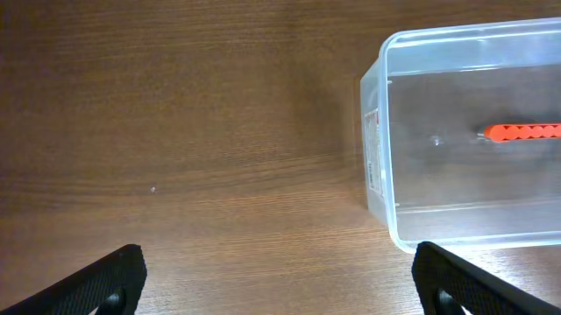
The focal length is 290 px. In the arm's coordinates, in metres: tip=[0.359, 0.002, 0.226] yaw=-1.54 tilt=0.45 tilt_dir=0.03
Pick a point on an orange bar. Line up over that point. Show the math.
Orange bar: pixel (529, 131)
Where the gripper would land: (281, 186)
Error right in the picture ≈ 0.269 m
Error up in the picture ≈ 0.065 m
Picture right, in the arm's axes = (cos(yaw), sin(yaw)) = (cos(-1.54), sin(-1.54)) = (0.031, -1.000)
Picture up, in the arm's axes = (-sin(yaw), cos(yaw)) = (1.000, 0.031)
Move = error right · picture right + error up · picture up = 0.269 · (0.031, -1.000) + 0.065 · (1.000, 0.031) = (0.073, -0.267) m
Target = tip + move = (0.359, 0.002) + (0.073, -0.267) = (0.432, -0.265) m
Length of the move = √(0.073² + (-0.267)²) = 0.277 m
Lined up before the move (within 0.02 m)? 0.277 ≥ 0.02, so no
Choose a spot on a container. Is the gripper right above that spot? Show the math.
Container: pixel (465, 189)
Where the gripper would land: (281, 186)
Error right in the picture ≈ 0.217 m
Error up in the picture ≈ -0.002 m
Picture right, in the arm's axes = (cos(yaw), sin(yaw)) = (cos(-1.54), sin(-1.54)) = (0.031, -1.000)
Picture up, in the arm's axes = (-sin(yaw), cos(yaw)) = (1.000, 0.031)
Move = error right · picture right + error up · picture up = 0.217 · (0.031, -1.000) + (-0.002) · (1.000, 0.031) = (0.005, -0.217) m
Target = tip + move = (0.359, 0.002) + (0.005, -0.217) = (0.364, -0.215) m
Length of the move = √(0.005² + (-0.217)²) = 0.217 m
Lined up (within 0.02 m)? 0.217 ≥ 0.02, so no
